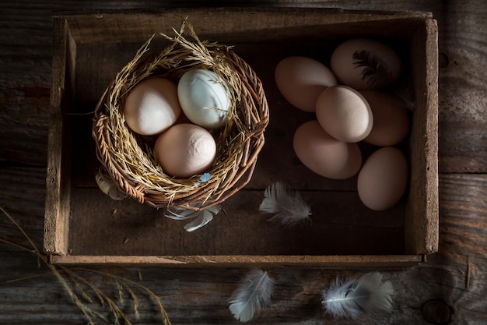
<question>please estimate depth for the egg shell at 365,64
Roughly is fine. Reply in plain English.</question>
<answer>Seen from the camera, the egg shell at 365,64 lies at a depth of 0.88 meters.</answer>
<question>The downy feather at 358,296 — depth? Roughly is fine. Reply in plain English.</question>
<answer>The downy feather at 358,296 sits 0.91 meters from the camera.</answer>
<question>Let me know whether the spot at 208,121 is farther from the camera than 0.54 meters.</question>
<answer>yes</answer>
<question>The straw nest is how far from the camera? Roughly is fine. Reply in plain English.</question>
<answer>From the lens, the straw nest is about 0.86 meters away.</answer>
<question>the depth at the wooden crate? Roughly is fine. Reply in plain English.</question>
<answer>By my estimate, the wooden crate is 0.90 meters from the camera.</answer>
